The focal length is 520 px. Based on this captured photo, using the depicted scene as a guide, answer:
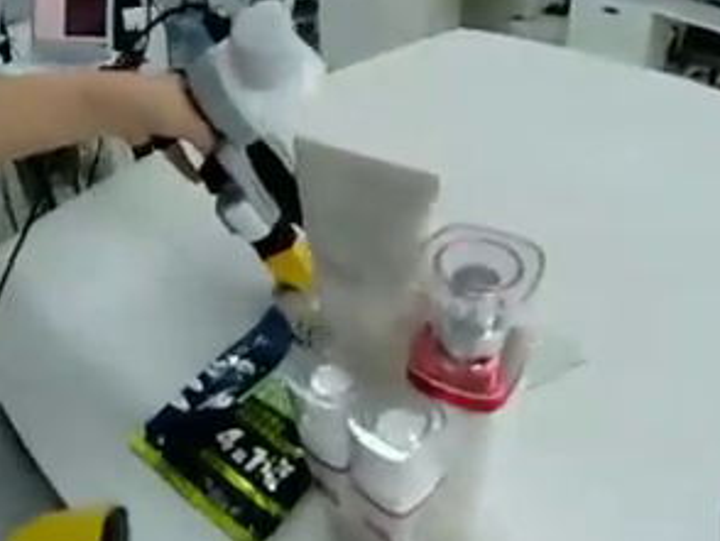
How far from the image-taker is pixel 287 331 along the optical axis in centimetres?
36.0

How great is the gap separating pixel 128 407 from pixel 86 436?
37 millimetres

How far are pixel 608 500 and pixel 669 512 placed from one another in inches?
1.51

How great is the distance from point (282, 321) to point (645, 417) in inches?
10.10

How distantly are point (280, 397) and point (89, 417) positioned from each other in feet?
0.455

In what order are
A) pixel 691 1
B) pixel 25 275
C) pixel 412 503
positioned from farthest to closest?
pixel 691 1 → pixel 25 275 → pixel 412 503

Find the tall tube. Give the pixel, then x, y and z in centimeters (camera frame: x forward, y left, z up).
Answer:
[361,246], at (17.8, 0.0, 0.8)

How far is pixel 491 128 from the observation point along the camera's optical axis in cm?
62.7

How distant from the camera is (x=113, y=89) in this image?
27.5cm

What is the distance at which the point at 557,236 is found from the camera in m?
0.436

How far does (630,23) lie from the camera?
73.45 inches

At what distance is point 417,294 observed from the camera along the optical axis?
0.564ft

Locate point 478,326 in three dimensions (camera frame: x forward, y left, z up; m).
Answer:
(0.158, -0.037, -0.018)

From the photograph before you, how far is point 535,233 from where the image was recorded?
44.1 centimetres

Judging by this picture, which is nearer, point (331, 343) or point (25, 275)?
point (331, 343)

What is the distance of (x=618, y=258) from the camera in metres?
0.406

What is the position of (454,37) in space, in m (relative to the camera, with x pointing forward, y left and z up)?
(1.036, -0.195, 0.512)

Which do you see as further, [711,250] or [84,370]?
[711,250]
